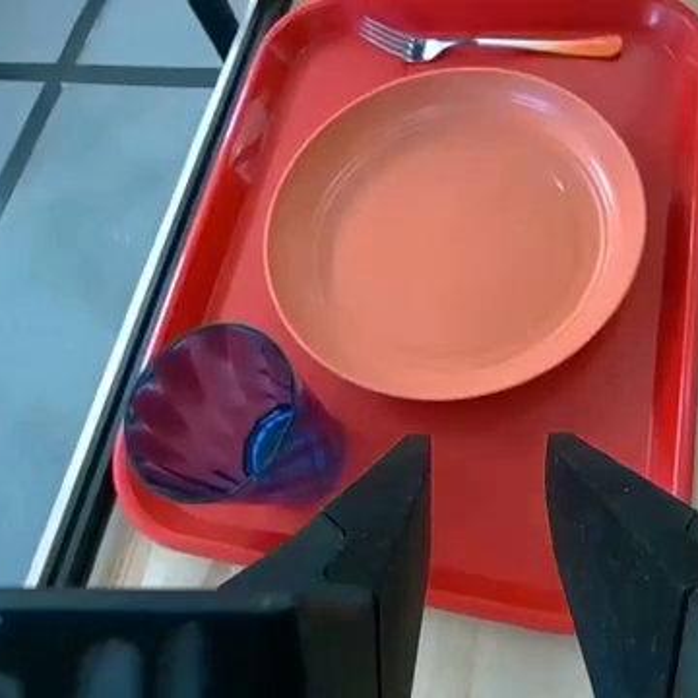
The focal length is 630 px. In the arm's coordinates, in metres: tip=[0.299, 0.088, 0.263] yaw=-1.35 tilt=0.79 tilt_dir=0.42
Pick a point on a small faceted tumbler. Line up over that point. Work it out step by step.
Small faceted tumbler: at (233, 439)
Going straight down, the gripper lands at: (556, 582)
Error right in the image ~ -0.193 m
Error up in the image ~ 0.086 m
Image right, in the arm's axes = (cos(yaw), sin(yaw)) = (cos(-1.35), sin(-1.35)) = (0.219, -0.976)
Image up, in the arm's axes = (-sin(yaw), cos(yaw)) = (0.976, 0.219)
Move = error right * image right + error up * image up = -0.193 * (0.219, -0.976) + 0.086 * (0.976, 0.219) = (0.042, 0.207) m
Goal = tip + move = (0.299, 0.088) + (0.042, 0.207) = (0.341, 0.295) m
Distance to move = sqrt(0.042**2 + 0.207**2) = 0.211 m
Lined up before the move (within 0.02 m)? 0.211 >= 0.02, so no
